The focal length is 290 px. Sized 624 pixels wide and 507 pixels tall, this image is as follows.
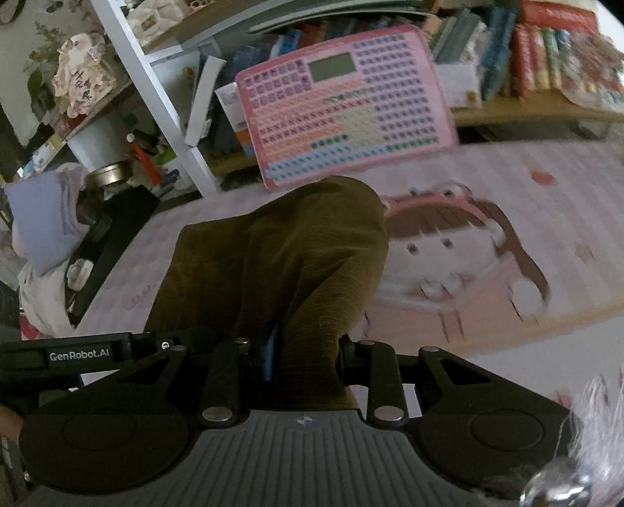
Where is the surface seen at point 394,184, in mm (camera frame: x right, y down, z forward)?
(125, -100, 367)

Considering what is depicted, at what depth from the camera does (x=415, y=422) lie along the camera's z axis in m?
0.051

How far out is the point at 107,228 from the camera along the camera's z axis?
542 millimetres

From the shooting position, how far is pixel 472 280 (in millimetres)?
227

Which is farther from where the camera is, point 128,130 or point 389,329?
point 128,130

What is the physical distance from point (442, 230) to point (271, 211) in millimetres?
193

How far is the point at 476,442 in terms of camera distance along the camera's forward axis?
0.138 ft

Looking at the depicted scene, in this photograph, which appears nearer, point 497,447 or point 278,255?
point 497,447

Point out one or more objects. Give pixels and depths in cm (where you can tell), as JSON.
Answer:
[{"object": "pink keyboard-like toy board", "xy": [346, 116], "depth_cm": 39.7}, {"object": "sheet", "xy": [526, 203], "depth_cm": 25.8}, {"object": "white shelf post", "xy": [155, 101], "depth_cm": 41.7}, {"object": "lilac cloth", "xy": [42, 218]}]

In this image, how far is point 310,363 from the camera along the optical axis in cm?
10.3

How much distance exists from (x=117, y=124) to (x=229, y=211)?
640mm

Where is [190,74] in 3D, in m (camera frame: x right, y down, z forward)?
(-0.248, -0.417, 0.527)

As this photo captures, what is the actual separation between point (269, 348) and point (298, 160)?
0.386 meters

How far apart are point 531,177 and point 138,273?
62.4 centimetres

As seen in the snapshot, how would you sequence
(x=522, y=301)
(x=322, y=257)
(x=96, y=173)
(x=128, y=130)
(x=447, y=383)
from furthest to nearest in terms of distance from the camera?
(x=128, y=130) → (x=96, y=173) → (x=522, y=301) → (x=322, y=257) → (x=447, y=383)

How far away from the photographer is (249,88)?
412 mm

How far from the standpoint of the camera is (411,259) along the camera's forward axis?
10.65 inches

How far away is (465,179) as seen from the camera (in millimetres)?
323
